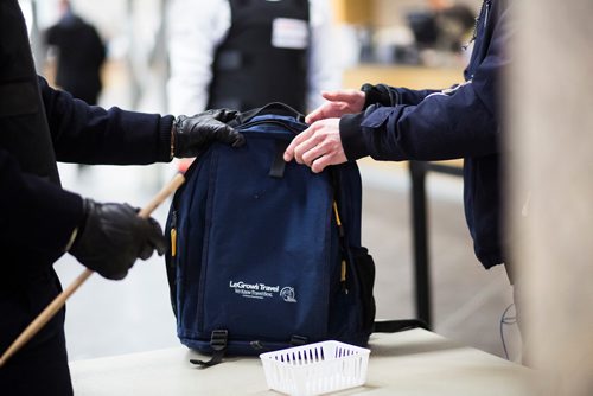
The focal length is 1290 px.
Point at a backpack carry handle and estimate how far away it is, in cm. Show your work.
Position in the image: (268, 110)
Edge pixels: (229, 123), (303, 114)
Span in pixels = √((303 - 229)² + (123 - 114)²) = 75 px
Physical span ≈ 15.3 cm
Depth = focal length × physical span / span in pixels = 1290 × 15.3 / 75 = 263.2 cm
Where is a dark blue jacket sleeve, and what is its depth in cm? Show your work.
Position in the image: (435, 119)
Edge pixels: (346, 155), (498, 93)
Span in pixels = √((498 - 346)² + (155 - 93)²) = 164 px
Physical span ≈ 31.1 cm
Depth = focal length × physical span / span in pixels = 1290 × 31.1 / 164 = 244.6 cm
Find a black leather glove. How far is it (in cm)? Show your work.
Position in the image: (115, 238)
Edge pixels: (75, 241), (164, 237)
Span in pixels = √((164 - 75)² + (241 - 237)²) = 89 px
Physical span ≈ 14.0 cm
Depth = focal length × physical span / span in pixels = 1290 × 14.0 / 89 = 202.9 cm
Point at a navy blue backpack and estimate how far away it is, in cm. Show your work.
Position in the image: (268, 246)
Edge pixels: (252, 110), (278, 347)
Span in pixels = √((278 - 252)² + (347 - 110)²) = 238 px
Physical span ≈ 47.5 cm
Depth = focal length × physical span / span in pixels = 1290 × 47.5 / 238 = 257.5 cm
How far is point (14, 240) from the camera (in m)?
2.007
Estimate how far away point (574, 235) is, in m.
1.493
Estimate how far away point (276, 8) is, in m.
3.929
